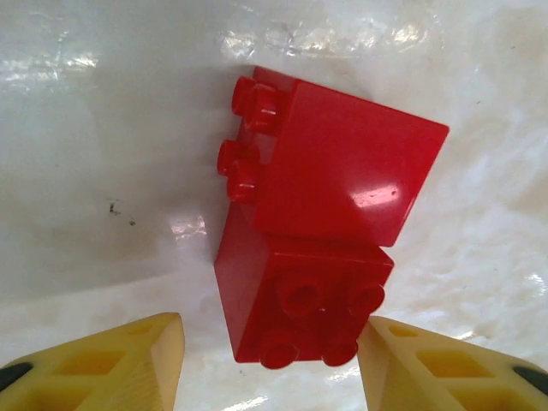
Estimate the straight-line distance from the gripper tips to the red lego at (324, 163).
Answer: 5.1 cm.
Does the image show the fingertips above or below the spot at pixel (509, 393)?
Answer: Above.
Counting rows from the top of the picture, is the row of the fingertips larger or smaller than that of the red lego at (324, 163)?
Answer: Larger.
